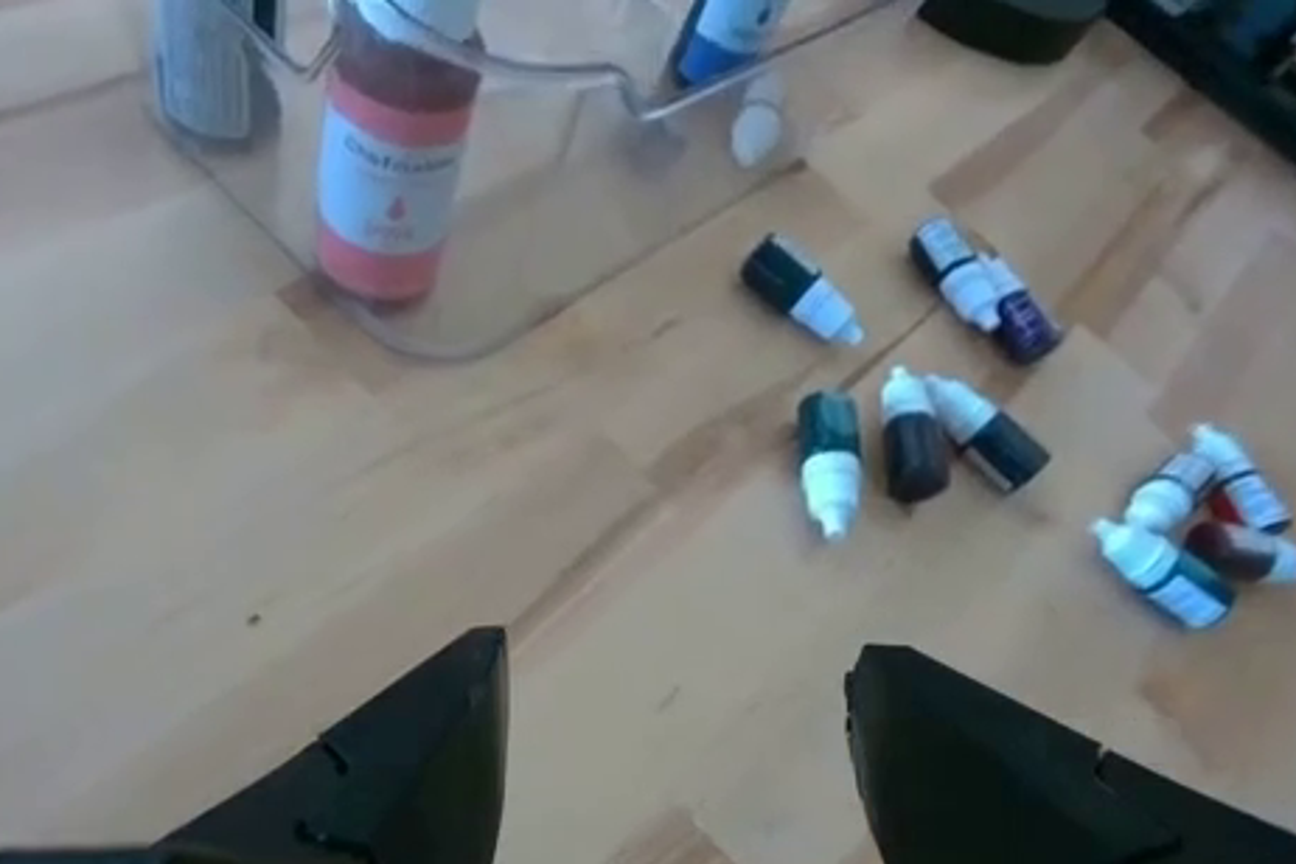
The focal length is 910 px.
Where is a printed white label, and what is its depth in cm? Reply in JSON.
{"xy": [382, 180], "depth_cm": 22.8}
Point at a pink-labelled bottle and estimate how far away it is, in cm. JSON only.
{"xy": [402, 93], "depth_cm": 20.8}
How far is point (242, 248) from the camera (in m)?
0.263
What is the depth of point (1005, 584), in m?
0.292
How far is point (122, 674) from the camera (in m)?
0.198
